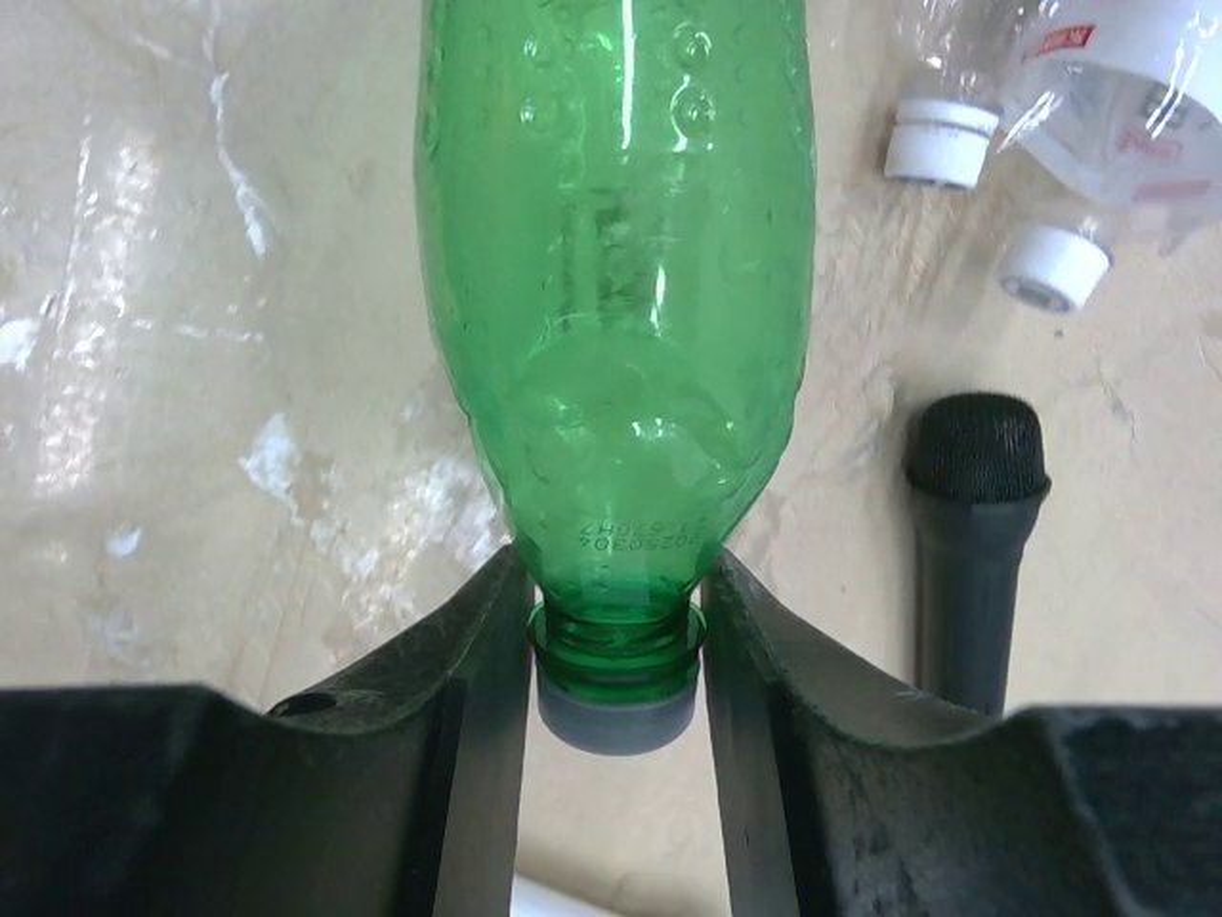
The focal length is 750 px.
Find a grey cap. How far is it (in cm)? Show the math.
Pixel: (611, 711)
Opposite edges: (538, 710), (693, 712)
Size in pixels = sqrt((693 - 538)^2 + (712 - 710)^2) = 155 px
Real size ≈ 2.7 cm
Depth = focal length * real size / size in pixels = 750 * 2.7 / 155 = 13.1 cm
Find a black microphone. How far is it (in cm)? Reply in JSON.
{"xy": [978, 516], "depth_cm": 26.3}
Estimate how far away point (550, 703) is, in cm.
12.8
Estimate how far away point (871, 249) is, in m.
0.269
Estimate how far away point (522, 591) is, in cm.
12.2
